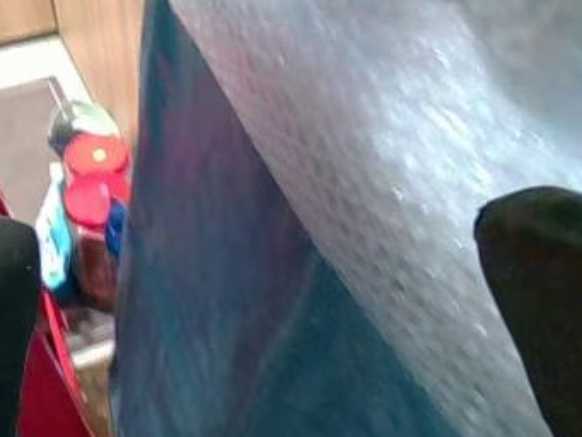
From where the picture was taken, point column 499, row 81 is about 5 in away.
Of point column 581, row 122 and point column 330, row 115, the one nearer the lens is point column 581, row 122.
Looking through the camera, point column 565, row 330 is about 3 in away.
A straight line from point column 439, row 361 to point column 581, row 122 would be 3 in long.
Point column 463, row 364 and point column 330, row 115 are 3 in apart.
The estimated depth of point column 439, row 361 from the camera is 7 in.
